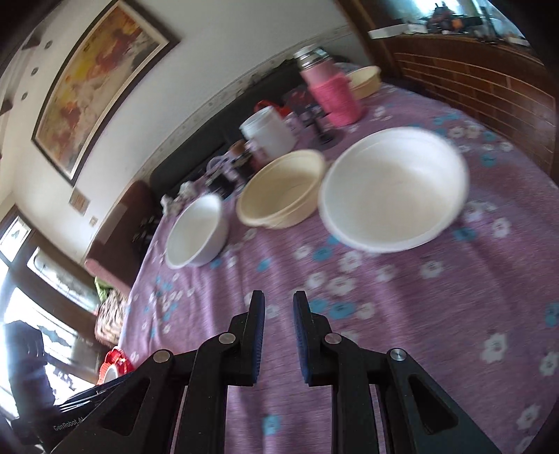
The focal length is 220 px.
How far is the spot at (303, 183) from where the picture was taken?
About 345 mm from the camera.
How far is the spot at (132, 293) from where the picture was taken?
About 492 mm from the camera.
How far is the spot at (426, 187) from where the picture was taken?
About 189 mm from the camera.
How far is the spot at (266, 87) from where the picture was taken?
About 1175 mm from the camera.
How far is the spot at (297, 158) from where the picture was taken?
About 329 mm from the camera.
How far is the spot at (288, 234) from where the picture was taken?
About 295 mm from the camera.
